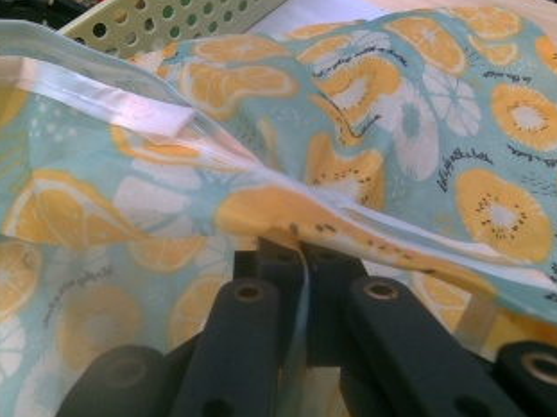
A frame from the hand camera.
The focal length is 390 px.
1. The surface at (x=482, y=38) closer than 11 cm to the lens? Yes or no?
No
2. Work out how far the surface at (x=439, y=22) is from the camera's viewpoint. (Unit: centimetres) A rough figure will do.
The surface at (x=439, y=22) sits about 26 cm away.
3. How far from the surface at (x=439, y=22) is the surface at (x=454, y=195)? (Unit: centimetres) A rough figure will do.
They're about 13 cm apart.
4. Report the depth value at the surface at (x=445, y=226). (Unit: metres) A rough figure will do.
The surface at (x=445, y=226) sits about 0.21 m away.
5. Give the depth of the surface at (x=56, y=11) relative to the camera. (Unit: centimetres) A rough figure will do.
Around 25 cm.
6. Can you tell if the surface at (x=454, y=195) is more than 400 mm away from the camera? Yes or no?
No
